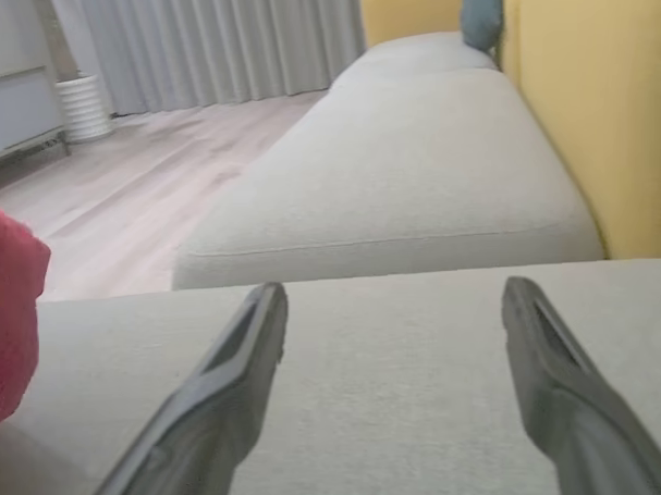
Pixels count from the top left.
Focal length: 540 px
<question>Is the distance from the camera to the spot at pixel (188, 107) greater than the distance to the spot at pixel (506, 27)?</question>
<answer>Yes.</answer>
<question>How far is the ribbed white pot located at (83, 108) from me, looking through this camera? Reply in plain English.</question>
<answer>The ribbed white pot located at (83, 108) lies at roughly 3.38 m from the camera.</answer>
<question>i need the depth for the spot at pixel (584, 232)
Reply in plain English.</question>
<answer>The depth of the spot at pixel (584, 232) is 0.62 m.</answer>
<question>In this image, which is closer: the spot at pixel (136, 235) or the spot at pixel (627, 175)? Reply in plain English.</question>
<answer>Comparing how far the spot at pixel (136, 235) and the spot at pixel (627, 175) are from the camera, the nearer is the spot at pixel (627, 175).</answer>
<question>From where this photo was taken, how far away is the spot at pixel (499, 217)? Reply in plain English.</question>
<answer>The image puts the spot at pixel (499, 217) at a depth of 0.63 m.</answer>
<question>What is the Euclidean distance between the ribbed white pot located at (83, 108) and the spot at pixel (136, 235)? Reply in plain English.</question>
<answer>As the crow flies, the ribbed white pot located at (83, 108) to the spot at pixel (136, 235) is 1.96 m.</answer>
